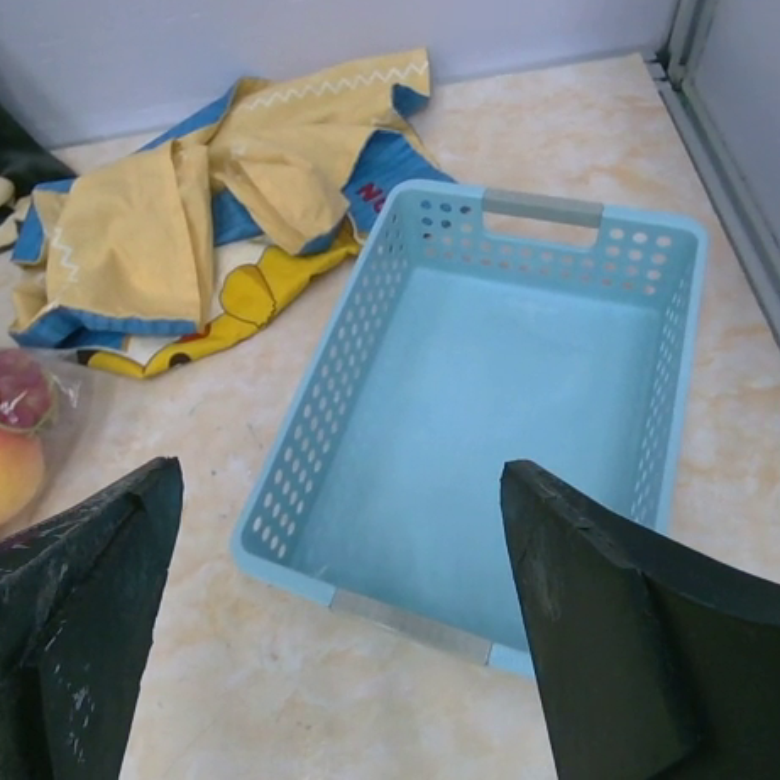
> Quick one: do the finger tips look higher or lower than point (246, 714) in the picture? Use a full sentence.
In the picture, the finger tips appear higher than point (246, 714).
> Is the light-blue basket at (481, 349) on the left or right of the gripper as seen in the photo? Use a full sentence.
To bring the tool in line with the light-blue basket at (481, 349), nudge it right.
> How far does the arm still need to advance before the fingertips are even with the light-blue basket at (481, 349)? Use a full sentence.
Projected onto the approach axis, the distance from the fingertips to the light-blue basket at (481, 349) comes to 9.7 inches.
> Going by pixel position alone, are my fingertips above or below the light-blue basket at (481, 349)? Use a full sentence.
The fingertips appear below the light-blue basket at (481, 349) in the camera image.
